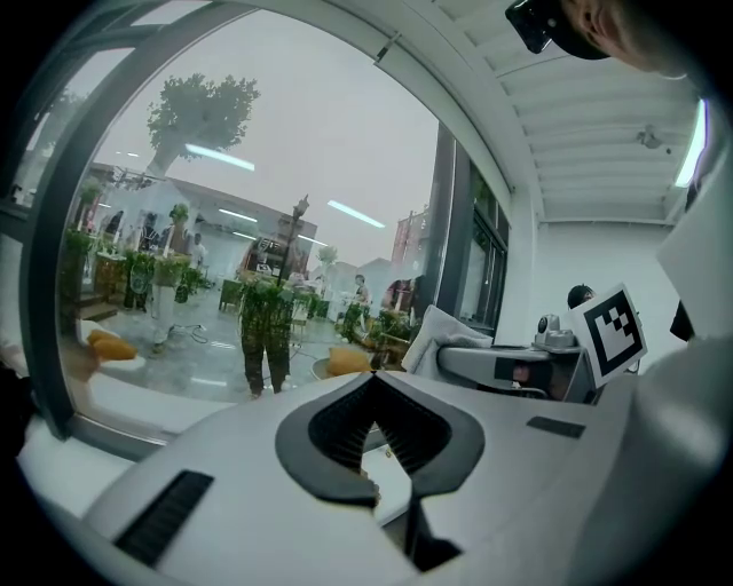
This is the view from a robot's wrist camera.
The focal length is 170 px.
**Question:** How far off is the point at x=509, y=158 from whoever took this picture?
A. 3.86 metres
B. 2.02 metres
C. 7.41 metres
D. 1.05 metres
**Answer:** D.

**Question:** The point at x=511, y=196 and the point at x=436, y=250: which one is nearer to the camera?
A. the point at x=511, y=196
B. the point at x=436, y=250
**Answer:** B.

**Question:** The point at x=495, y=260 and the point at x=447, y=255: which one is nearer to the camera?
A. the point at x=447, y=255
B. the point at x=495, y=260
**Answer:** A.

**Question:** Where along the depth axis is the point at x=487, y=301, counting from the camera?
A. 0.74 metres
B. 2.40 metres
C. 1.33 metres
D. 4.33 metres
**Answer:** C.

**Question:** How far back from the lens is the point at x=509, y=179?
A. 5.23 metres
B. 1.26 metres
C. 0.62 metres
D. 2.56 metres
**Answer:** B.

